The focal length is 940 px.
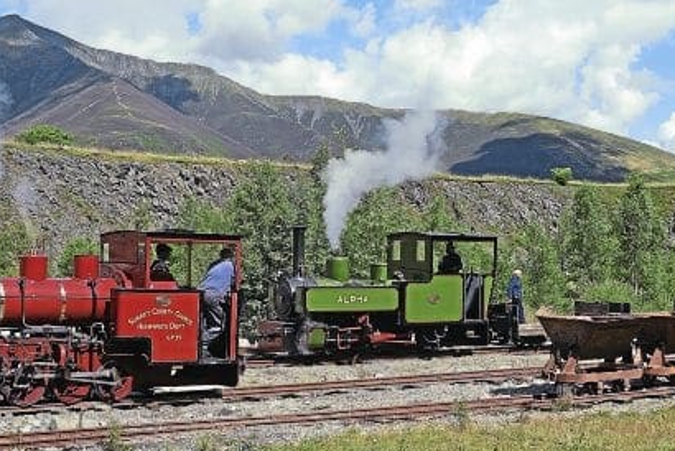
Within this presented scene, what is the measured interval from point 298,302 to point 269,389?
4691mm

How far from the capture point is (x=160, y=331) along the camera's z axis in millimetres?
14962

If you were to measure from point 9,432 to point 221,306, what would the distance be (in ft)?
13.0

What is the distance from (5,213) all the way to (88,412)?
43902 mm

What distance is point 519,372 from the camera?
1820 cm

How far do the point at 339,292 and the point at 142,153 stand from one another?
46.3m

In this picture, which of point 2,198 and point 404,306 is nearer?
point 404,306

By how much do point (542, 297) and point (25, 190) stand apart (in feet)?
112

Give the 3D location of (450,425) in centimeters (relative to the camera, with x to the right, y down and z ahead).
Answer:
(156, 276, 1299)

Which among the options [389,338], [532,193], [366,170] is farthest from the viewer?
[532,193]

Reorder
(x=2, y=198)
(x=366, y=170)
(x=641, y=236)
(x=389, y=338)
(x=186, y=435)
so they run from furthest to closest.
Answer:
(x=2, y=198) → (x=641, y=236) → (x=366, y=170) → (x=389, y=338) → (x=186, y=435)

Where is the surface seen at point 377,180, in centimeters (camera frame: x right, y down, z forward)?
(121, -134, 2793)

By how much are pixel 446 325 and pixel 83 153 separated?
1730 inches

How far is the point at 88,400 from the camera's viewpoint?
14.9 meters

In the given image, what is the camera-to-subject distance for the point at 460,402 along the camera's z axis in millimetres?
14190

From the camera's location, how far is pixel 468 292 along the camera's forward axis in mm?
22702

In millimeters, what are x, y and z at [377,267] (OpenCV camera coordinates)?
(995, 1024, 23041)

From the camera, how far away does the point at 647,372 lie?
1567 centimetres

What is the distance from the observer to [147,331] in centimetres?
1486

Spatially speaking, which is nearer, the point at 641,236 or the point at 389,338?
the point at 389,338

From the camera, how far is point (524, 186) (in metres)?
75.7

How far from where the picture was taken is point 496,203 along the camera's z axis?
240 ft

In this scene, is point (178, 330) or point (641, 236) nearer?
point (178, 330)
